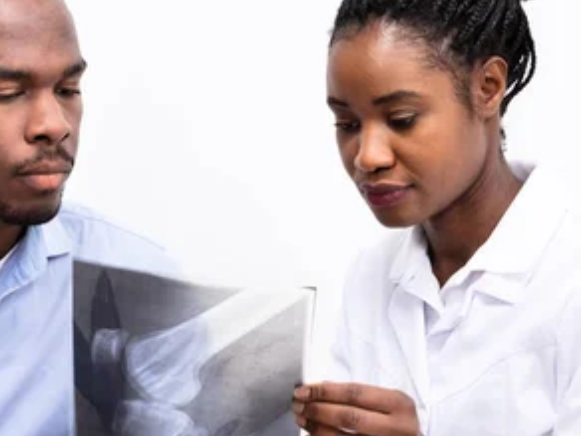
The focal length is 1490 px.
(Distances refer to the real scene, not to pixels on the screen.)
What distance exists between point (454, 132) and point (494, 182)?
12 cm

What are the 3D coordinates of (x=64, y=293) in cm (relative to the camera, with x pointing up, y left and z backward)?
(-9, 27, -179)

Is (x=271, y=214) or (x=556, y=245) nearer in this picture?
(x=556, y=245)

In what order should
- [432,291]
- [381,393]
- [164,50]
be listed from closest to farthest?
1. [381,393]
2. [432,291]
3. [164,50]

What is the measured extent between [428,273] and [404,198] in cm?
16

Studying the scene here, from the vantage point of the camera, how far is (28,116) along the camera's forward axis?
1658mm

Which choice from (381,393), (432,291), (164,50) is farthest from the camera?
(164,50)

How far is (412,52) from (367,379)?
388mm

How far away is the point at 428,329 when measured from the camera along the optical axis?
5.30 feet

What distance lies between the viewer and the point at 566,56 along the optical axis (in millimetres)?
2669

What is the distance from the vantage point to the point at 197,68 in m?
2.50

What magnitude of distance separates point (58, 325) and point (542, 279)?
0.59 meters

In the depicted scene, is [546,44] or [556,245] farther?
[546,44]

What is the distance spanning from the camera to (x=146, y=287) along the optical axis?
1.51 m

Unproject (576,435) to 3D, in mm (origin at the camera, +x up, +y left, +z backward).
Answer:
(-213, -280, -1475)

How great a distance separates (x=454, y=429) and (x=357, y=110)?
35 cm

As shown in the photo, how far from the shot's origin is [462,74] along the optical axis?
1.51 m

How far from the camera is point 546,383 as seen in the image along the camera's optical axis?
1525 mm

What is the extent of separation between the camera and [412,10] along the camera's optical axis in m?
1.51

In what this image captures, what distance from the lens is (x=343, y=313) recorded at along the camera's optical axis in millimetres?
1727

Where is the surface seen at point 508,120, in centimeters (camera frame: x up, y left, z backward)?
(17, -38, -264)

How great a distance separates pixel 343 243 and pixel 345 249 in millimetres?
11

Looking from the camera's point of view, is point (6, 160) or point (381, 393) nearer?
point (381, 393)
